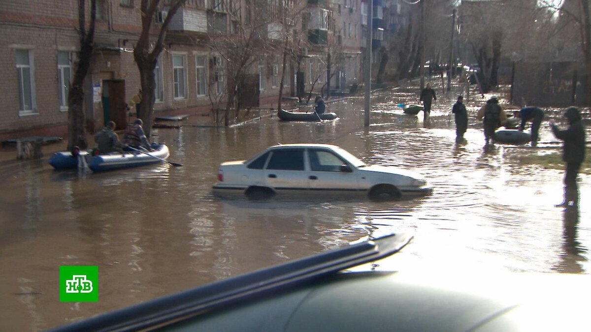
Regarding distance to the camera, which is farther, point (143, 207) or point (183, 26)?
point (183, 26)

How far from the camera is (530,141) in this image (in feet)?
69.6

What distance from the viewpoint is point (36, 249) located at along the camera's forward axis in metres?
8.91

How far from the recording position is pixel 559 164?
16.9m

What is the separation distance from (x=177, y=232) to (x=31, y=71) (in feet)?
47.6

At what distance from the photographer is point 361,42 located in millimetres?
70375

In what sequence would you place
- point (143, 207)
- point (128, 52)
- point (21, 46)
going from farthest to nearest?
1. point (128, 52)
2. point (21, 46)
3. point (143, 207)

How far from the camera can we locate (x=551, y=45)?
36.4m

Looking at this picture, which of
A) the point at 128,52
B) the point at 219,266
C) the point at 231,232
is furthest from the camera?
the point at 128,52

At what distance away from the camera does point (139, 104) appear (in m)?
26.2

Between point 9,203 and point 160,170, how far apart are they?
4.90m

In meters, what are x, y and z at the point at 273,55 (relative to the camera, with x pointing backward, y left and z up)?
(-33.03, 1.21, 5.95)

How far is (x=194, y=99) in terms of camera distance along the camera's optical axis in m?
34.3

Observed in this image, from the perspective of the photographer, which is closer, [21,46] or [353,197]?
[353,197]

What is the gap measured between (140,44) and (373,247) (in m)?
19.7

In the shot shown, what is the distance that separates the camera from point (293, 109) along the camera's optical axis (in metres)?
39.9

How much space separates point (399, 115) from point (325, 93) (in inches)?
839

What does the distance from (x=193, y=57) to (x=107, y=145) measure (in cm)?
1784

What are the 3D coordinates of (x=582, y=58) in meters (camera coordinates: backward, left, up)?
(-34.72, -16.30, 6.12)

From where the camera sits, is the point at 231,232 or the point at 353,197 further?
the point at 353,197

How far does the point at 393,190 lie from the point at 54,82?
15.6 meters

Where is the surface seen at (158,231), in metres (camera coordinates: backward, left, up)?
(-10.03, 2.24, -1.08)

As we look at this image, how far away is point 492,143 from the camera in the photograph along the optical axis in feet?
70.7
